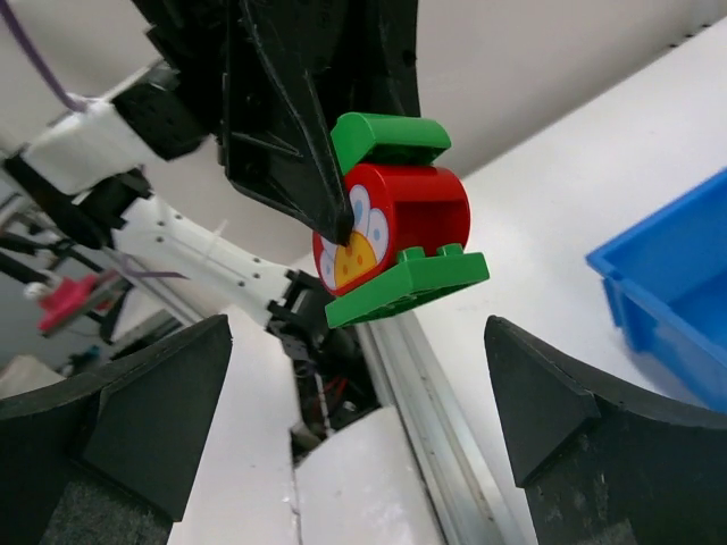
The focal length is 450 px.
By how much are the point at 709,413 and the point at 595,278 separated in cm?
47.9

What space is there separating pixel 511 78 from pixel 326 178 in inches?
27.83

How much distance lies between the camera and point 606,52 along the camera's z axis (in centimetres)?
76.3

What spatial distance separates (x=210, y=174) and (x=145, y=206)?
260 mm

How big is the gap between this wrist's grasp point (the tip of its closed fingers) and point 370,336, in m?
0.485

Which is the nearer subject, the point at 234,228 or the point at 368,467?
the point at 368,467

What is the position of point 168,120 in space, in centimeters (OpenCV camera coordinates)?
(-13.5, -9.8, 29.2)

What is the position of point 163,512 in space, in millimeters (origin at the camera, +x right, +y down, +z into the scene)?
(-49, 57, 103)

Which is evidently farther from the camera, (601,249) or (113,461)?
(601,249)

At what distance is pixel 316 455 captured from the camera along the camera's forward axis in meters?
0.529

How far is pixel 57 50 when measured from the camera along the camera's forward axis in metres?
0.576

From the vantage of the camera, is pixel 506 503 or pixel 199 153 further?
pixel 199 153

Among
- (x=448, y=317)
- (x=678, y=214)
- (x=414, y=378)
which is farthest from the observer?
(x=448, y=317)

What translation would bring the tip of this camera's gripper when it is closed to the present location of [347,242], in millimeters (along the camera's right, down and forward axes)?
(-4, -29, 10)

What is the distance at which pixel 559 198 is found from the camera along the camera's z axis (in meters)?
0.627

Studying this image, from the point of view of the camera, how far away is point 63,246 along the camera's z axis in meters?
1.182

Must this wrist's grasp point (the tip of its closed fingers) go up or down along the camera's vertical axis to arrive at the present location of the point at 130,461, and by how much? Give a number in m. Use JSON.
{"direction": "down", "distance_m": 0.020}

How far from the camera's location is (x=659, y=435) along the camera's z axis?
58mm

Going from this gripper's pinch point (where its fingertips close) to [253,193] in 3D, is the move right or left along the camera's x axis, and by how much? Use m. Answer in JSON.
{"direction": "left", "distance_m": 0.046}

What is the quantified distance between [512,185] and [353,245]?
59.9cm

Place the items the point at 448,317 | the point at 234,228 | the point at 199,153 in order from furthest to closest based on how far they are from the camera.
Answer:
the point at 234,228 > the point at 199,153 > the point at 448,317

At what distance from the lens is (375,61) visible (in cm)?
19.9

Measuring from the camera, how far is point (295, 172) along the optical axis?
7.04 inches

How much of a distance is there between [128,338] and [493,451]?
0.895 metres

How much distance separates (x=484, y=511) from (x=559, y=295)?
0.249 meters

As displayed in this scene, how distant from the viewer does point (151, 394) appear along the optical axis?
0.098 metres

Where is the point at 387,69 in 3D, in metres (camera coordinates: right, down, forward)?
(0.006, -0.086, 0.191)
